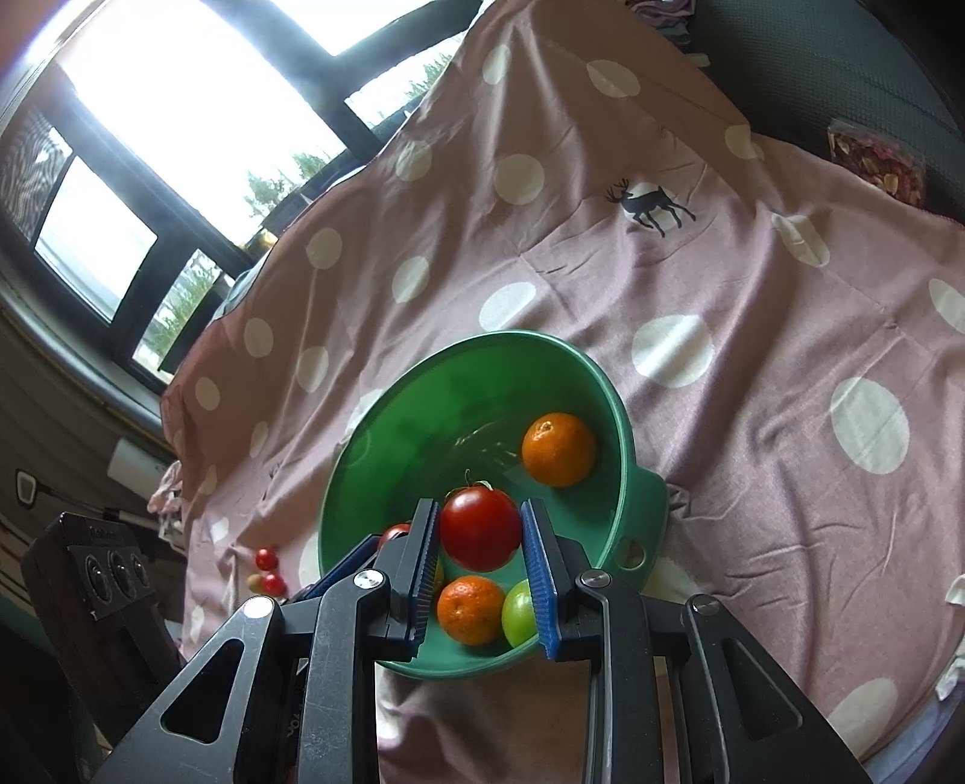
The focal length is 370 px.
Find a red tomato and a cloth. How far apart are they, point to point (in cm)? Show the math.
Red tomato: at (480, 523), depth ≈ 11.4 cm
Cloth: at (772, 316), depth ≈ 20.4 cm
Difference across the image ≈ 23.7 cm
Depth difference = 20.4 - 11.4 = 9.0 cm
Distance = √(difference across the image² + depth difference²) = √(23.7² + 9.0²) = 25.4 cm
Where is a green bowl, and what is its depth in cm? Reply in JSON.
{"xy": [464, 409], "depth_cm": 28.8}
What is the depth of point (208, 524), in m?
0.543
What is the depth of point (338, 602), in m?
0.069
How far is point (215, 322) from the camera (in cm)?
54.6
